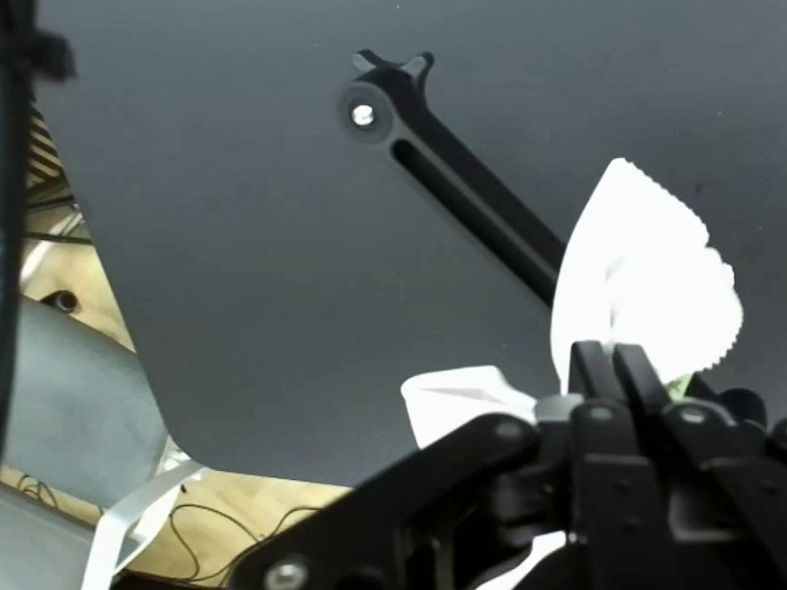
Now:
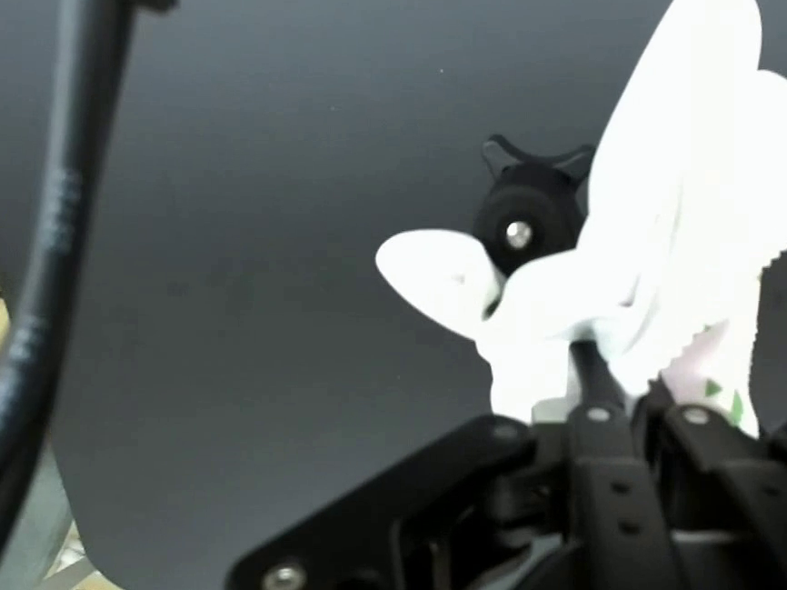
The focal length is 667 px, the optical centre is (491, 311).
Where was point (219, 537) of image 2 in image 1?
[270, 418]
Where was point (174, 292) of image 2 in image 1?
[213, 211]
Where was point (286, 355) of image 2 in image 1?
[305, 260]
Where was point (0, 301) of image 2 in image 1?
[93, 249]
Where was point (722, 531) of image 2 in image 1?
on the gripper
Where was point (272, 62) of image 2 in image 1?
[268, 11]
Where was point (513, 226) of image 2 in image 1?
[364, 111]
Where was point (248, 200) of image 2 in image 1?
[262, 130]
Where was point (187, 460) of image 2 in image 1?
[238, 353]
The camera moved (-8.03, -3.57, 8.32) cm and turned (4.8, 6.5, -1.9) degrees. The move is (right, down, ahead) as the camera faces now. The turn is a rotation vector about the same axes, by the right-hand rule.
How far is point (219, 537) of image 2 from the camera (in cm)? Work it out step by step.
In image 1: (270, 418)
Lens distortion: small
Without the rotation = (270, 418) rotated by (-4.8, -6.5, 1.9) degrees = (173, 473)
Shift in y = 473 − 537 = -64 px
Pixels from centre = 473 − 311 = 162 px
Depth = (focal length × move down − pixels from centre × move ahead) / shift = (667 × (-3.57) − 162 × 8.32) / (-64) = (-2381.19 − 1347.84) / (-64) = -3729.03 / (-64) = 58.3 cm
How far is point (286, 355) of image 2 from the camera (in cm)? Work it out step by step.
In image 1: (305, 260)
Lens distortion: small
Without the rotation = (305, 260) rotated by (-4.8, -6.5, 1.9) degrees = (222, 307)
Shift in x = 222 − 286 = -64 px
Pixels from centre = 222 − 491 = -269 px
Depth = (focal length × move right − pixels from centre × move ahead) / shift = (667 × (-8.03) − (-269) × 8.32) / (-64) = (-5356.01 − (-2238.08)) / (-64) = -3117.93 / (-64) = 48.7 cm
